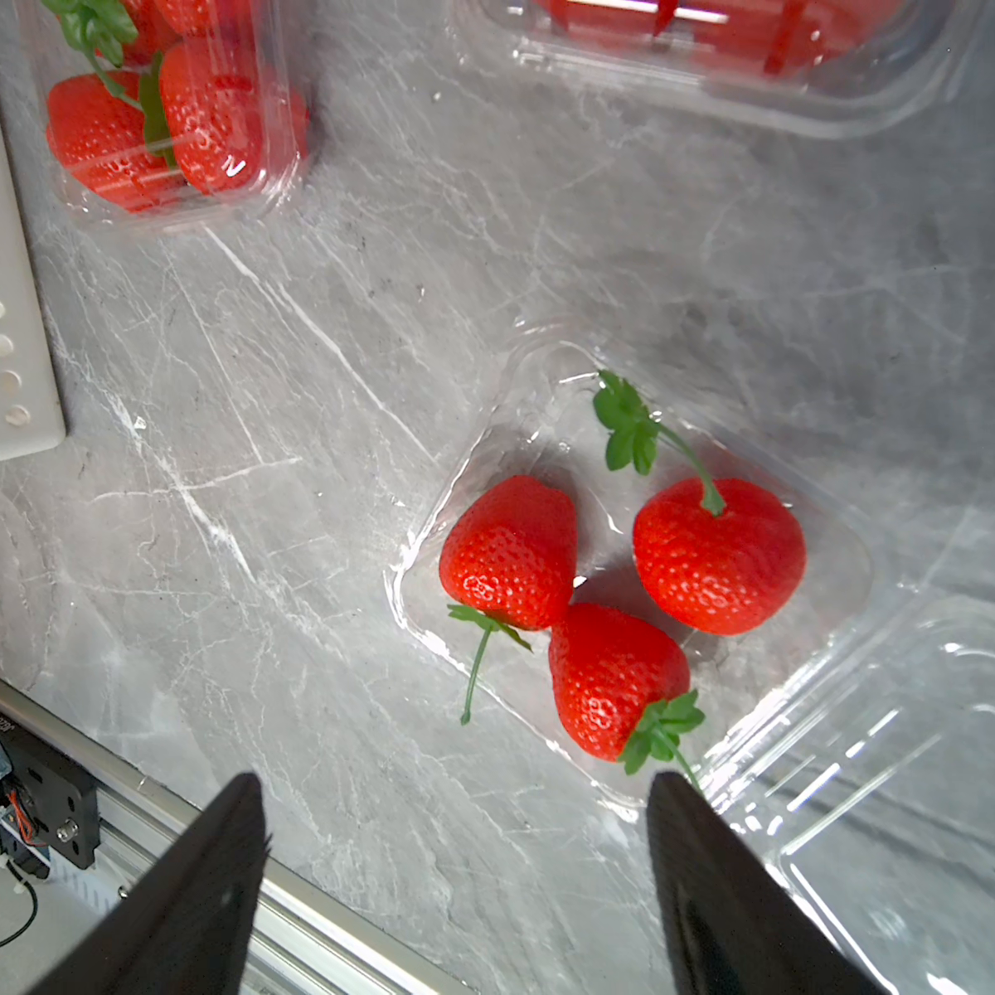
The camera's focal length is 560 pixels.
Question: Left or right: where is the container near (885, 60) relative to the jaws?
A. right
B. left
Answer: A.

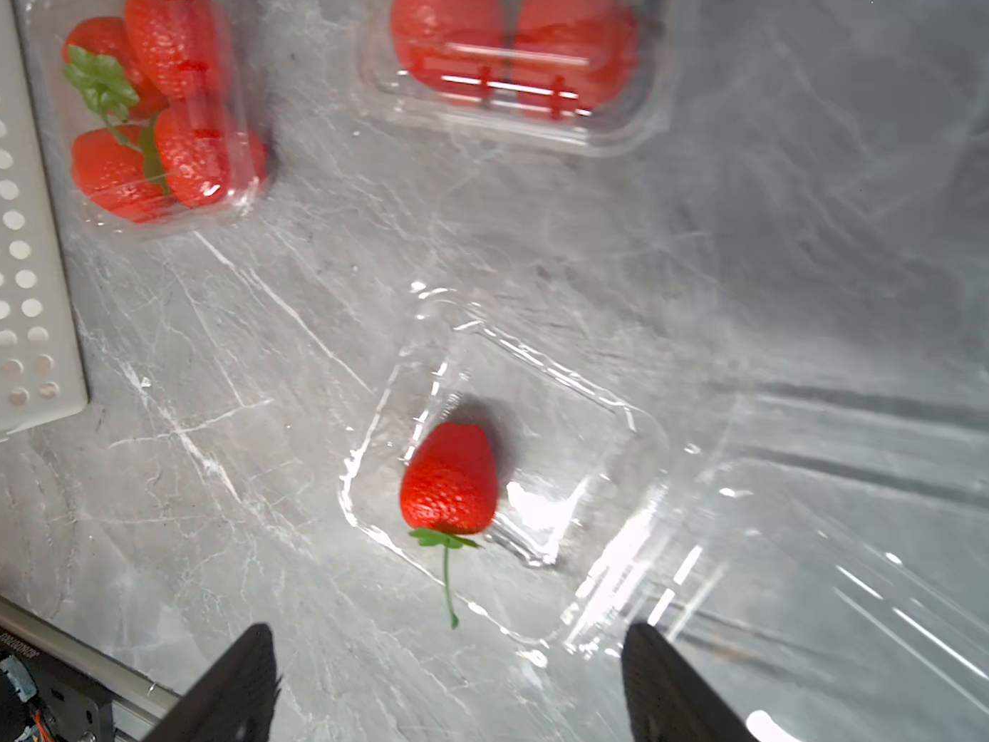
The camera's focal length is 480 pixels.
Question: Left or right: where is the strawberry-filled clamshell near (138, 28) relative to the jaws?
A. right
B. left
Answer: B.

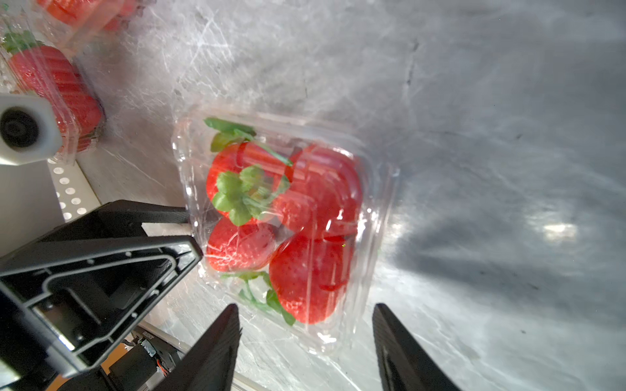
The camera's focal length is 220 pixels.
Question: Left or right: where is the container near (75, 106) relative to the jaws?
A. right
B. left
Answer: B.

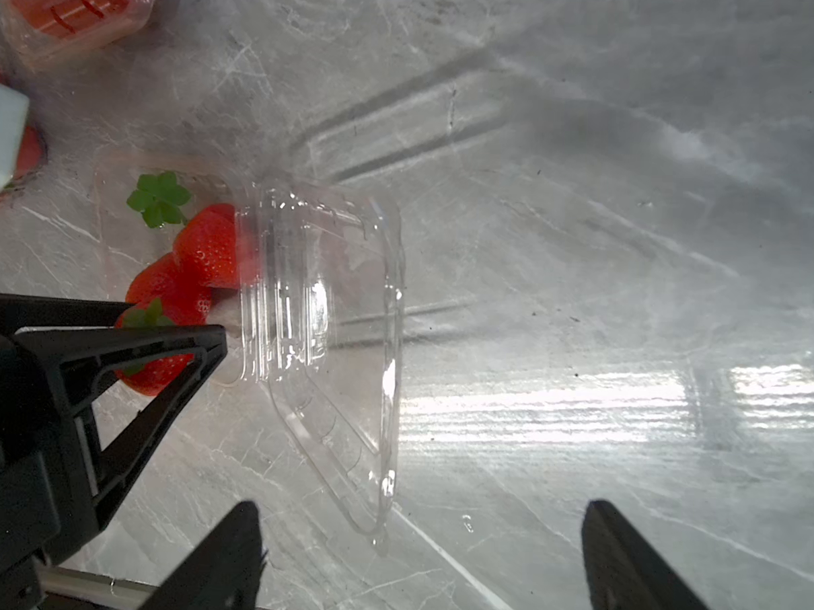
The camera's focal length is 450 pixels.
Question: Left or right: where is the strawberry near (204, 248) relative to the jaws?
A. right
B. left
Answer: B.

